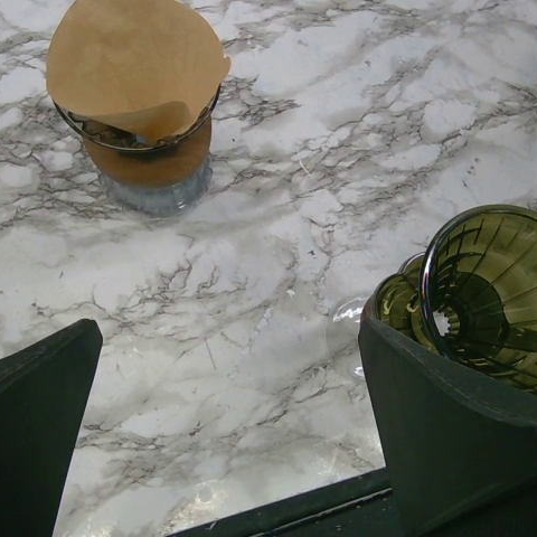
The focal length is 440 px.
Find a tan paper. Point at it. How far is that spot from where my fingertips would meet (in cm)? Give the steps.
Where the fingertips would meet: at (229, 329), depth: about 14.9 cm
Tan paper: at (138, 66), depth: about 30.5 cm
Forward = object depth - fingertip depth = 30.5 - 14.9 = 15.6 cm
Right of the fingertips: about -7.2 cm
Down from the fingertips: about -16.4 cm
Distance = sqrt(forward^2 + right^2 + down^2) = sqrt(15.6^2 + (-7.2)^2 + (-16.4)^2) = 23.8 cm
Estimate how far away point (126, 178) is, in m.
0.33
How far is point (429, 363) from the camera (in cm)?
10.2
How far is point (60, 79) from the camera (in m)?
0.27
